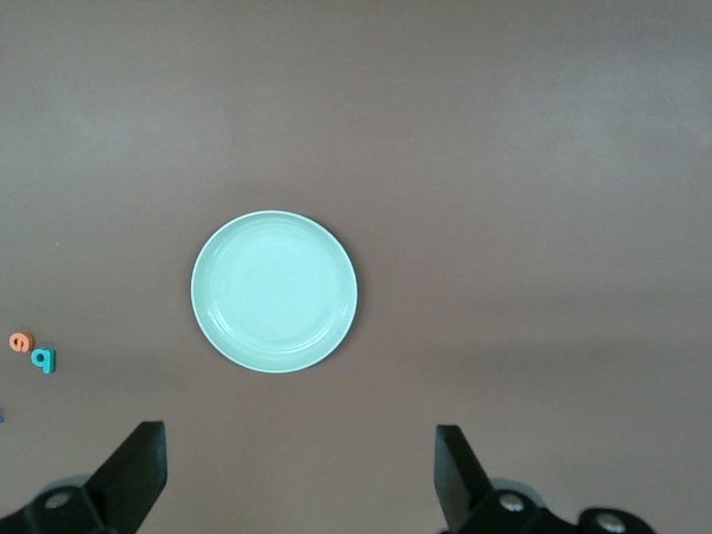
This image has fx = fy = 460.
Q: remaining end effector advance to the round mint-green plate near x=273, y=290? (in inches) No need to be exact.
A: 16
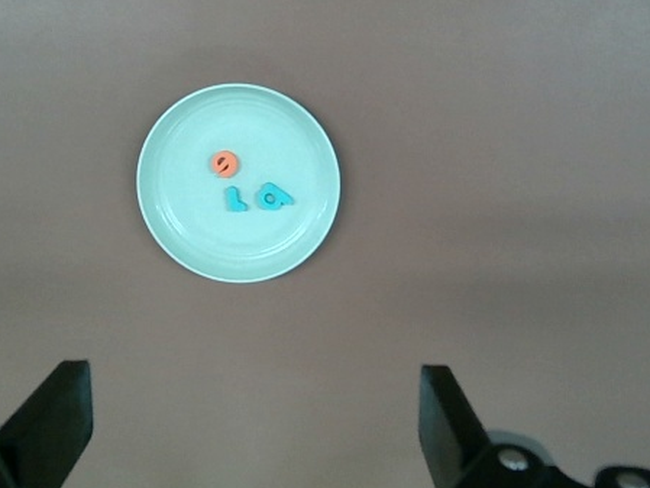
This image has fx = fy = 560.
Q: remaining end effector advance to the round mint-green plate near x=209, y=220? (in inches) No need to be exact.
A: 16
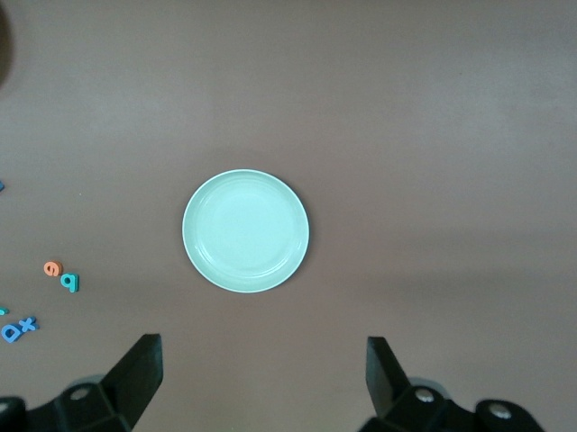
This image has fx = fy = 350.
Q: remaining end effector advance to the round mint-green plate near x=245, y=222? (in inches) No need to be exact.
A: 16
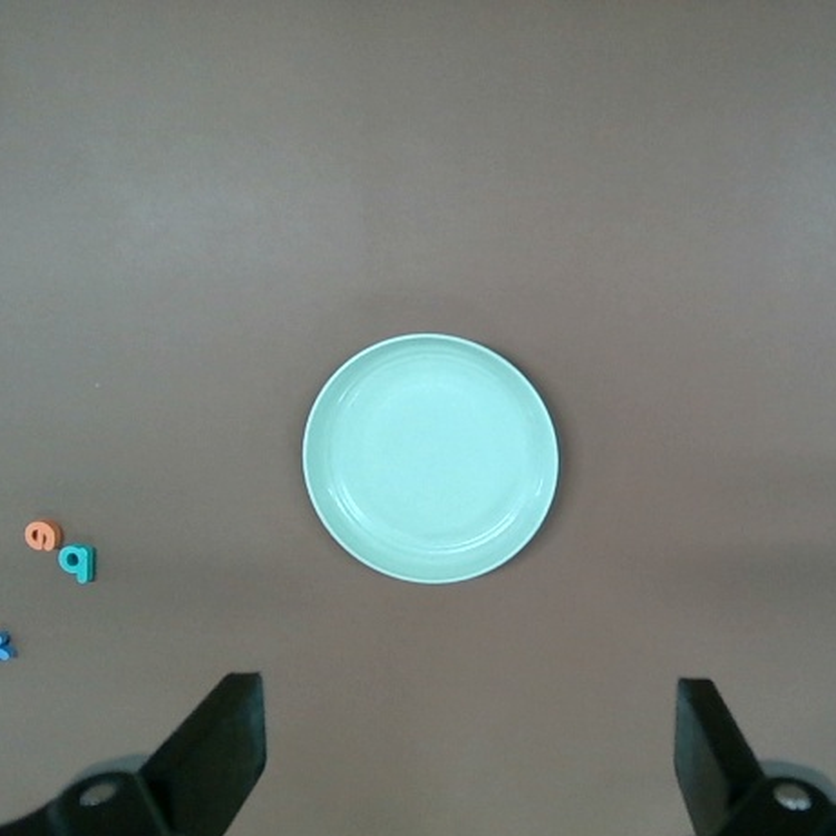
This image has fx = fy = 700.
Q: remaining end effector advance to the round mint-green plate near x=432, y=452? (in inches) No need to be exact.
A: 16
